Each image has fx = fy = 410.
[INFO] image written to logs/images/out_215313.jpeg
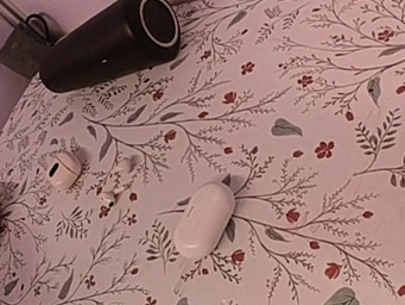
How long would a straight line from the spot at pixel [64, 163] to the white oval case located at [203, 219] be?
about 0.227 m

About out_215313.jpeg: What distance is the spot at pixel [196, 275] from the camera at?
about 0.318 m

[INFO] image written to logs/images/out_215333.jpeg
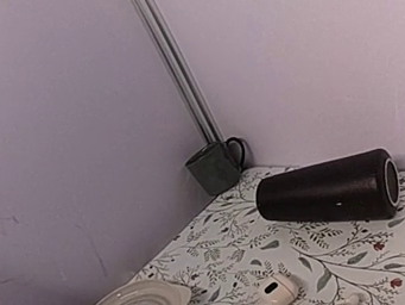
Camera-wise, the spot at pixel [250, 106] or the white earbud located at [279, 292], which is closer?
the white earbud located at [279, 292]

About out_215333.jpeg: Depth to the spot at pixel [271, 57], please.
about 0.682 m

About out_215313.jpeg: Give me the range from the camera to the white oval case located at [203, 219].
about 0.317 m

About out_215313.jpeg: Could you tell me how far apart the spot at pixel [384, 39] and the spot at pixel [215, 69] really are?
about 0.186 m

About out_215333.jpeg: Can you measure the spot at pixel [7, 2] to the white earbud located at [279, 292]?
about 0.639 m

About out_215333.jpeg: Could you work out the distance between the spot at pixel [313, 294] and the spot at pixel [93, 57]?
about 0.562 m

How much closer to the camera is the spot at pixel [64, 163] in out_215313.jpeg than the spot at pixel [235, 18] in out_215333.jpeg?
0.216 m

